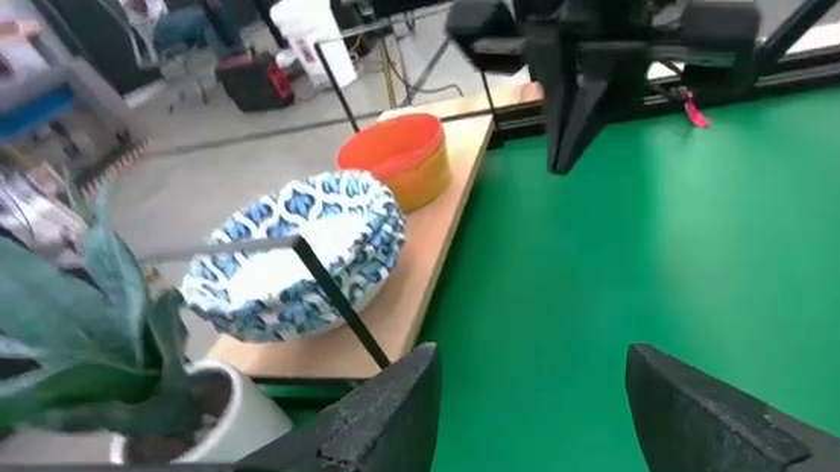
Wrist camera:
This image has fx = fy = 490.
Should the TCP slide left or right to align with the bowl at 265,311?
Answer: left
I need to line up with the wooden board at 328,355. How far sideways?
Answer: left 5.5 inches
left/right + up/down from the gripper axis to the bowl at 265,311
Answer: left 6.6 inches and down 3.3 inches
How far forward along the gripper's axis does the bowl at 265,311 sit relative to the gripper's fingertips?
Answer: ~8.6 inches
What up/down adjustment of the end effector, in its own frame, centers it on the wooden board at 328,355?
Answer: down 5.3 inches
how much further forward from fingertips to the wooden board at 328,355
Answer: ~9.7 inches
